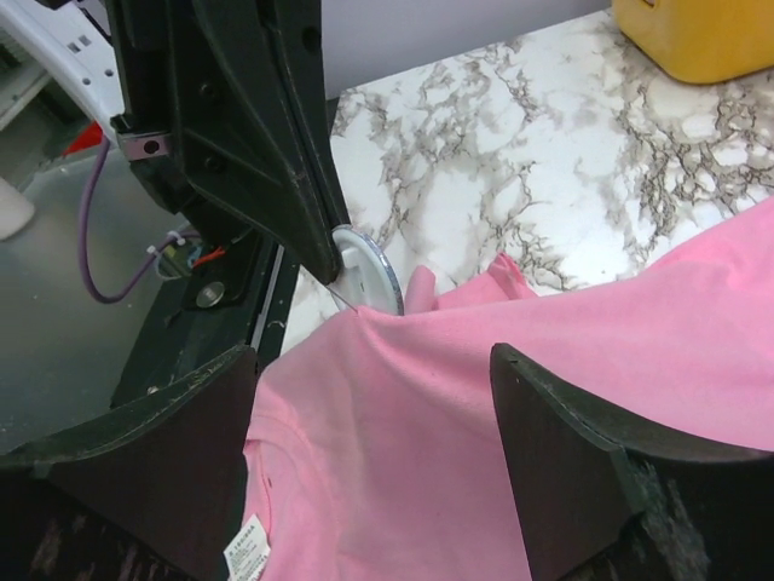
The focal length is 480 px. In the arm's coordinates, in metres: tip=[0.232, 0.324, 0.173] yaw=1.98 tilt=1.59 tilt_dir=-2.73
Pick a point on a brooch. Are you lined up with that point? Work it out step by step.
Brooch: pixel (369, 269)
Where the gripper would land if it went straight down: (462, 506)
Offset right in the image ≈ 0.004 m
Offset up in the image ≈ 0.022 m
Image right, in the arm's axes = (cos(yaw), sin(yaw)) = (cos(1.98), sin(1.98)) = (-0.398, 0.917)
Image up, in the arm's axes = (-sin(yaw), cos(yaw)) = (-0.917, -0.398)
Move = offset right × image right + offset up × image up = 0.004 × (-0.398, 0.917) + 0.022 × (-0.917, -0.398) = (-0.022, -0.005) m
Target = tip + move = (0.232, 0.324) + (-0.022, -0.005) = (0.210, 0.319) m
Distance to move = √((-0.022)² + (-0.005)²) = 0.023 m
Lined up (within 0.02 m)? 0.023 ≥ 0.02, so no
